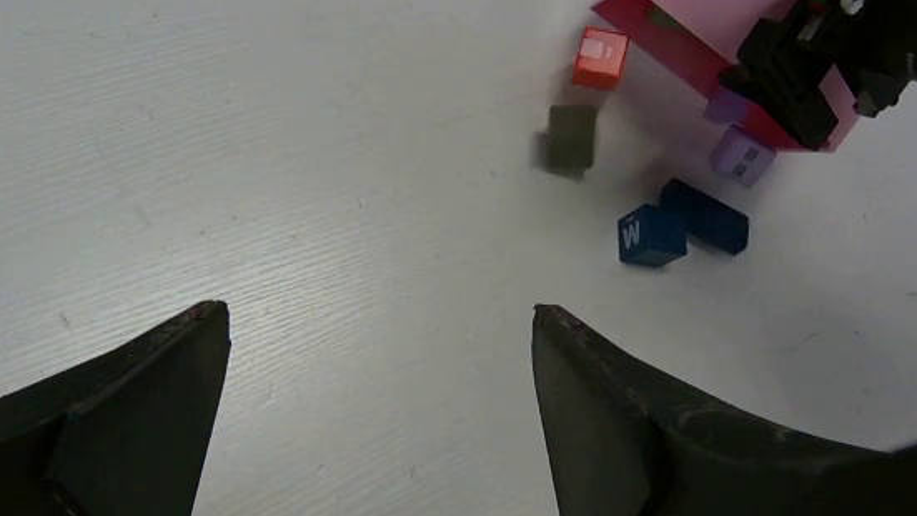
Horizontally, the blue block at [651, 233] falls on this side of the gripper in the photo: right
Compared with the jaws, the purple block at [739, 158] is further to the right in the image.
